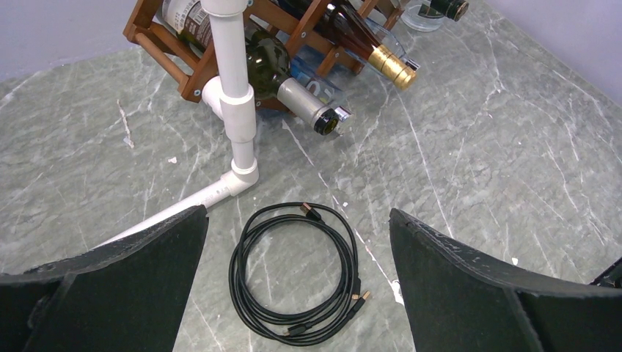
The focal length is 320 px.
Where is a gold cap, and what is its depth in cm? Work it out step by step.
Pixel: (383, 60)
Endpoints: (374, 51), (410, 83)
Size in pixels = sqrt((410 - 374)^2 + (83 - 51)^2) = 48 px
Physical size ≈ 6.4 cm
Depth = focal length * physical size / size in pixels = 320 * 6.4 / 48 = 42.7 cm
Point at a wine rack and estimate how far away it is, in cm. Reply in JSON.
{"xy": [145, 32], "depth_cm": 36.2}
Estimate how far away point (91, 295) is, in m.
0.07
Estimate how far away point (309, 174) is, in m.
0.47
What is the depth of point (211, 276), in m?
0.39
